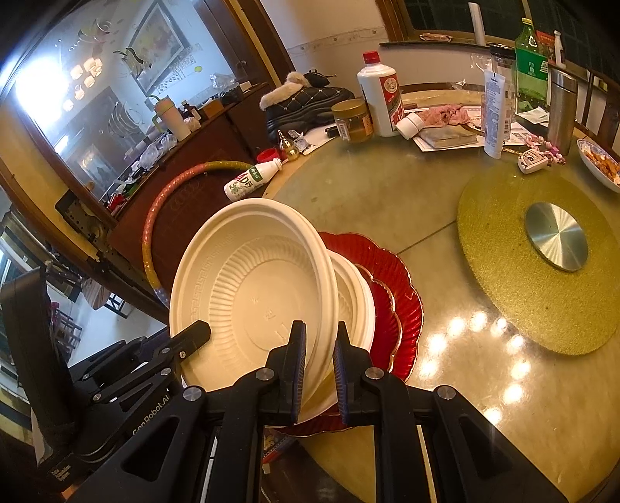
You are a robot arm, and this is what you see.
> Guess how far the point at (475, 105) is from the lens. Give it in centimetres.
44.8
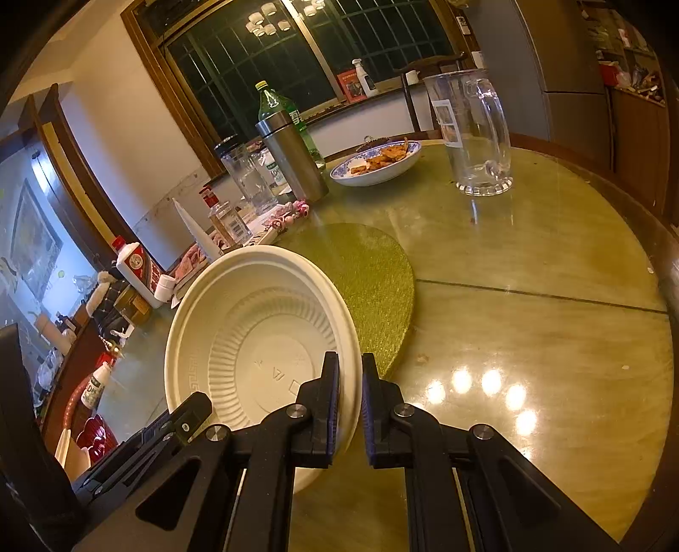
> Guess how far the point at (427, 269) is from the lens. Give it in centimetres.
26.4
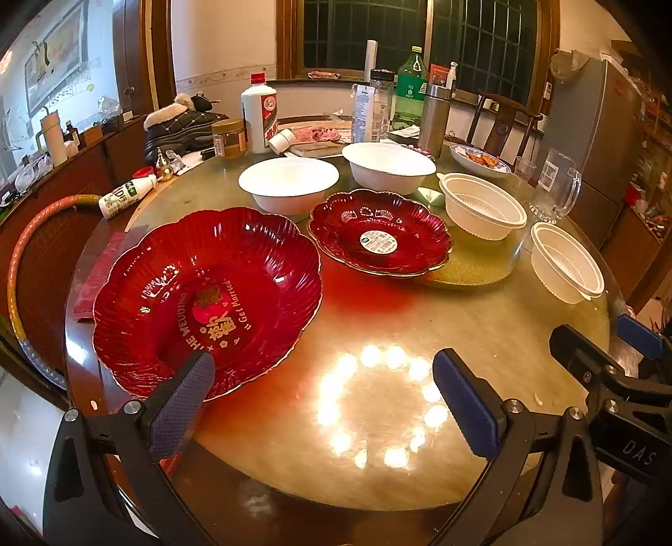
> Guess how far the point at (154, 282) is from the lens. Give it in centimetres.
22.3
